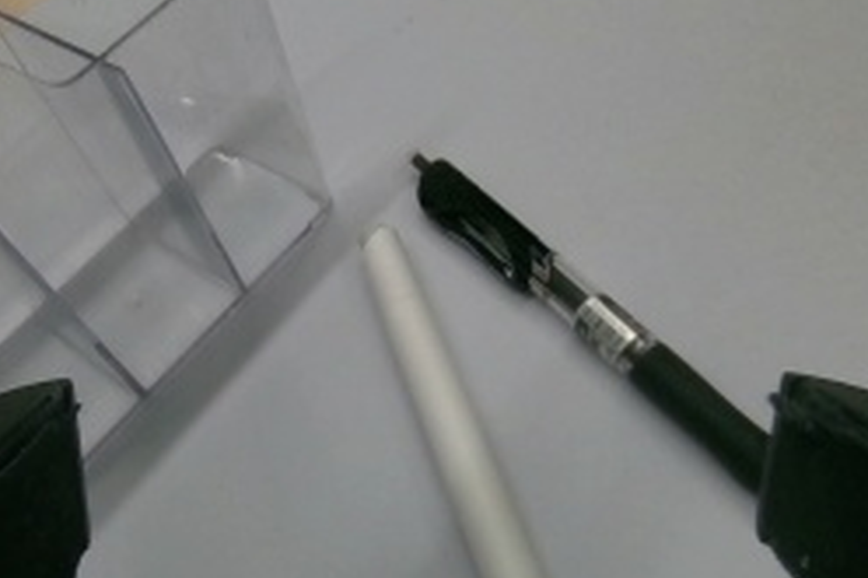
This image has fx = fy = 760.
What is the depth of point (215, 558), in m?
0.183
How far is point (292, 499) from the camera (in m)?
0.187
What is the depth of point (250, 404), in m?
0.204
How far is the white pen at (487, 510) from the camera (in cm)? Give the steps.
Real size ≈ 1.4 cm
Endpoints: (455, 523), (514, 500)
Size in pixels = √((514 − 455)² + (523 − 500)²) = 63 px
Distance from the camera = focal length × real size / size in pixels = 760 × 1.4 / 63 = 16.9 cm
